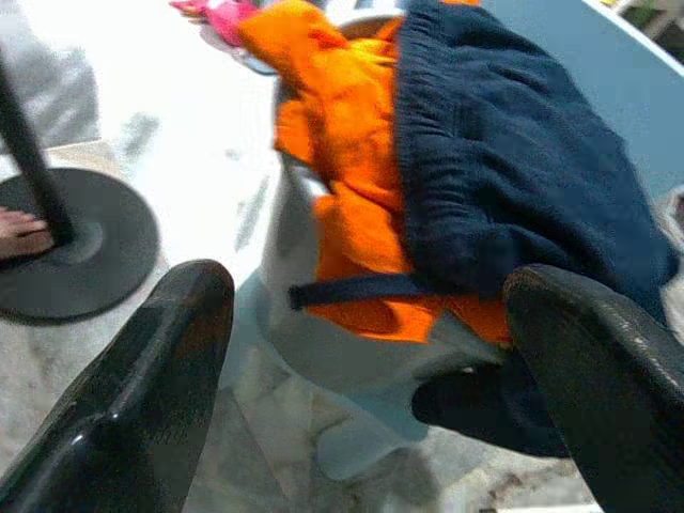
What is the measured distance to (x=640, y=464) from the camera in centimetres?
6.2

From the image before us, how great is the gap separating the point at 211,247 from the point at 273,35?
630 mm

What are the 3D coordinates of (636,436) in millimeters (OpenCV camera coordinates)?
(42, 26, 62)

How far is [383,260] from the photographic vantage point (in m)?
0.224

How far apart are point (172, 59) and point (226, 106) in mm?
170

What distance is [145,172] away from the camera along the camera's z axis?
0.861m

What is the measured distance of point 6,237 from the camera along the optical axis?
2.224ft

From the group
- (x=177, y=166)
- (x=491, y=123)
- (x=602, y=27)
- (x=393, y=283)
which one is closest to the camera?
(x=393, y=283)

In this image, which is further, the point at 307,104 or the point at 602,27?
the point at 602,27

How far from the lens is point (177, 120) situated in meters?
0.943

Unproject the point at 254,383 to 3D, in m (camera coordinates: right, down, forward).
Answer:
(-0.158, 0.224, 0.757)

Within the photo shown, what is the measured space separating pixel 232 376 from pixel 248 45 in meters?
0.601

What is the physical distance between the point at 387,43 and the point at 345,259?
20.2 centimetres

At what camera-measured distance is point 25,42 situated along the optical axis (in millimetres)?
887

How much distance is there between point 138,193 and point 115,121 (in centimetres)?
19.8

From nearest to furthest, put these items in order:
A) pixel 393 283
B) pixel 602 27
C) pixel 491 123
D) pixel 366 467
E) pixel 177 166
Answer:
pixel 393 283 < pixel 491 123 < pixel 602 27 < pixel 366 467 < pixel 177 166

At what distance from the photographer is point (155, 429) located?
62mm

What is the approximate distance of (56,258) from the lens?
71.1cm

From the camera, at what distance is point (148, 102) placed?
3.065ft

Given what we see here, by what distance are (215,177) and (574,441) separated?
0.915 meters

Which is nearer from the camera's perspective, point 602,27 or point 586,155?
point 586,155

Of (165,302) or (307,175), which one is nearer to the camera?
(165,302)

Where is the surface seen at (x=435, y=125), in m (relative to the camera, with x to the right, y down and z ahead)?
(0.055, -0.079, 0.258)
